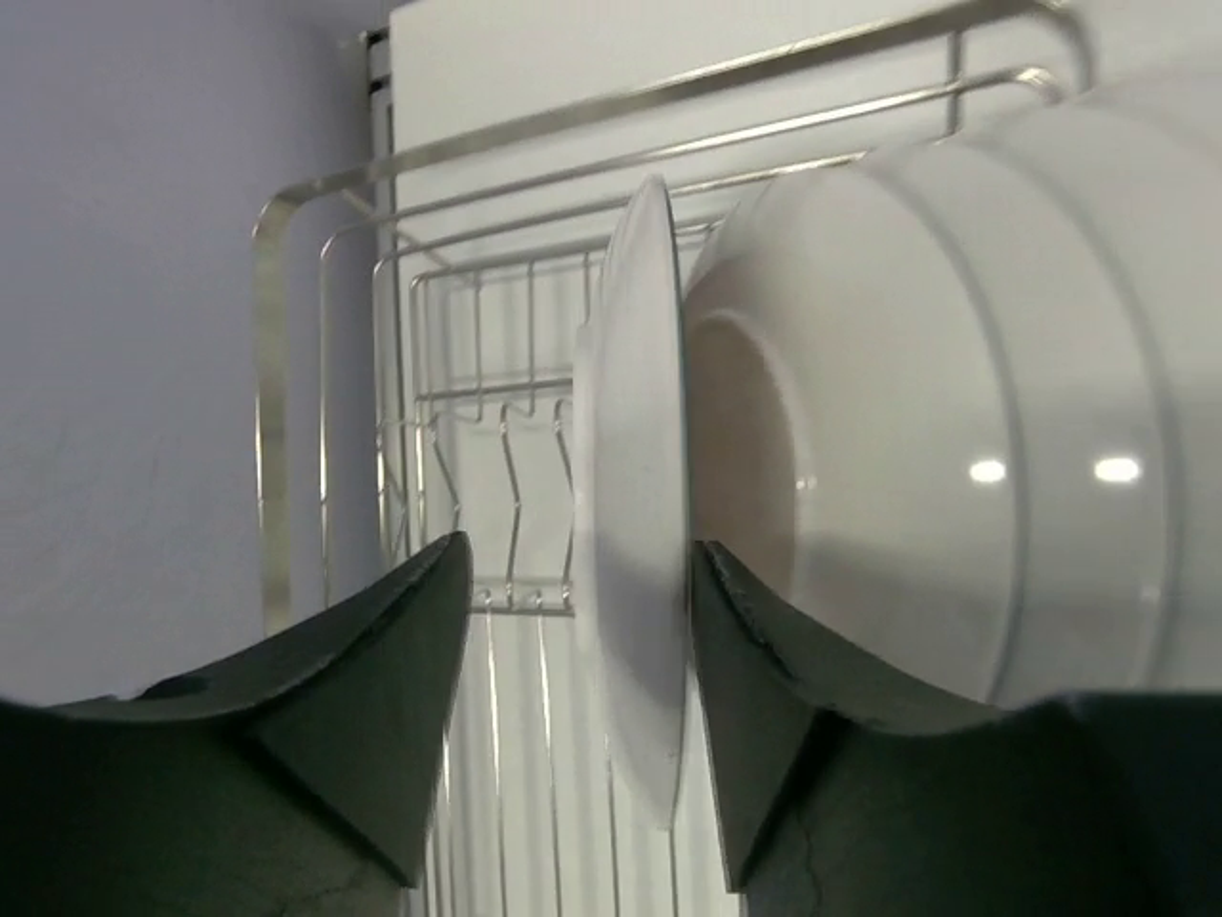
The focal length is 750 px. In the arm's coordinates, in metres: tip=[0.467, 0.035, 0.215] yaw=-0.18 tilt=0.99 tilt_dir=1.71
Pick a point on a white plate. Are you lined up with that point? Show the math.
White plate: at (1054, 304)
Going straight down, the gripper lands at: (600, 549)
Gap right in the image ≈ 0.087 m
Gap up in the image ≈ 0.051 m
Image right, in the arm's axes = (cos(yaw), sin(yaw)) = (cos(-0.18), sin(-0.18)) = (0.984, -0.179)
Image up, in the arm's axes = (-sin(yaw), cos(yaw)) = (0.179, 0.984)
Move = gap right * image right + gap up * image up = 0.087 * (0.984, -0.179) + 0.051 * (0.179, 0.984) = (0.095, 0.035) m
New position = tip + move = (0.467, 0.035) + (0.095, 0.035) = (0.562, 0.070) m
Length of the move = sqrt(0.095^2 + 0.035^2) = 0.101 m
Lined up (within 0.02 m)? 0.101 >= 0.02, so no
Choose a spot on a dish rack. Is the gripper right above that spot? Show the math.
Dish rack: at (455, 386)
Going straight down, the gripper lands at: (600, 549)
Gap right in the image ≈ -0.179 m
Gap up in the image ≈ 0.067 m
Image right, in the arm's axes = (cos(yaw), sin(yaw)) = (cos(-0.18), sin(-0.18)) = (0.984, -0.179)
Image up, in the arm's axes = (-sin(yaw), cos(yaw)) = (0.179, 0.984)
Move = gap right * image right + gap up * image up = -0.179 * (0.984, -0.179) + 0.067 * (0.179, 0.984) = (-0.164, 0.098) m
New position = tip + move = (0.467, 0.035) + (-0.164, 0.098) = (0.303, 0.133) m
Length of the move = sqrt((-0.164)^2 + 0.098^2) = 0.191 m
Lined up (within 0.02 m)? 0.191 >= 0.02, so no
